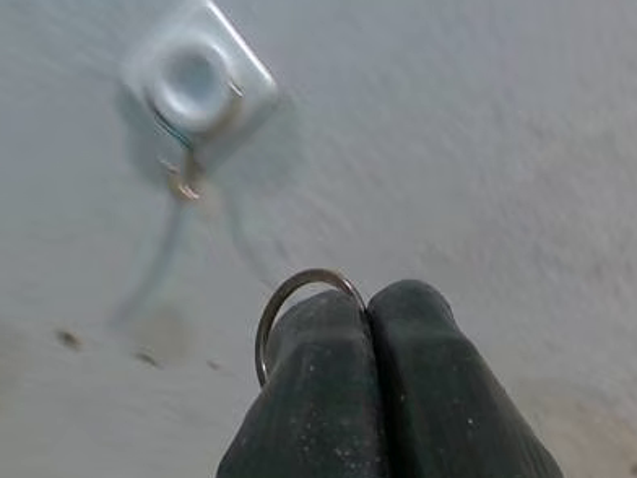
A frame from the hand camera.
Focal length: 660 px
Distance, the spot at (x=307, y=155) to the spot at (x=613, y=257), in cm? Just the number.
10.5

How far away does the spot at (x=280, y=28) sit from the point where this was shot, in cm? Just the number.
22.2

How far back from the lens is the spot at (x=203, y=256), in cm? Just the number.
24.6

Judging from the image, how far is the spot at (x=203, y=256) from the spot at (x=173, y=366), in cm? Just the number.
4.9

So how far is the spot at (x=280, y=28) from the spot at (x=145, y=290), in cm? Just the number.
11.0

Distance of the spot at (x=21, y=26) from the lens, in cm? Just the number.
24.6

